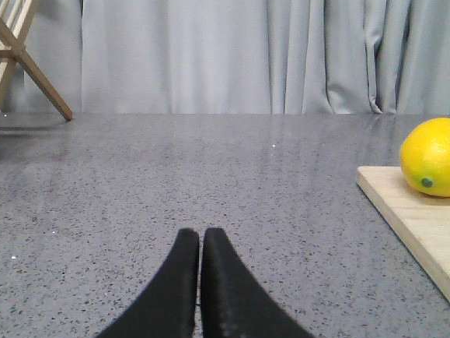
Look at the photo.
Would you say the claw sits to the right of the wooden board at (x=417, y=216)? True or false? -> false
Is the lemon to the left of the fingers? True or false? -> false
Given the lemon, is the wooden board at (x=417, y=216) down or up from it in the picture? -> down
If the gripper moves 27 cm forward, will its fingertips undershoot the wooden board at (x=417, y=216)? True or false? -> false
